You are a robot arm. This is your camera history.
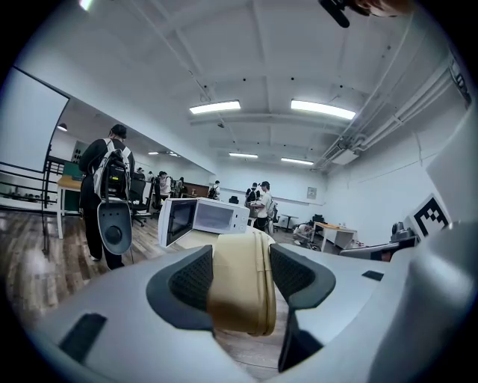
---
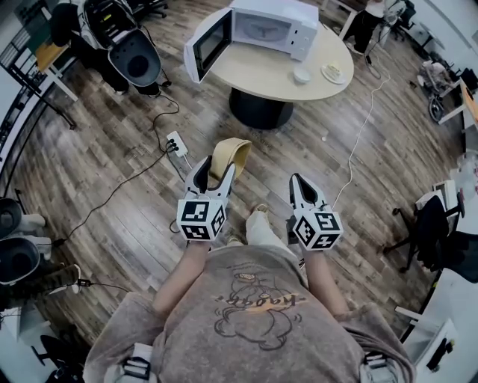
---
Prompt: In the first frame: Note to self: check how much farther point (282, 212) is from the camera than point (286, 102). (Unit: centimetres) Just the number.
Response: 281

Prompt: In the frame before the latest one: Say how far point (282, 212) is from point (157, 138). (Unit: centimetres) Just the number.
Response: 543

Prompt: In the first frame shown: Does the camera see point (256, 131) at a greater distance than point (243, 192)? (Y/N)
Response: N

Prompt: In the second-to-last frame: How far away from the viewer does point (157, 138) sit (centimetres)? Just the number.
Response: 247

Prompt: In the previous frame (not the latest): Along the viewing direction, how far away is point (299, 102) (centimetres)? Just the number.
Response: 144

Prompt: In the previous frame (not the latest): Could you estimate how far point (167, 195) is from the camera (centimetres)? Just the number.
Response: 337

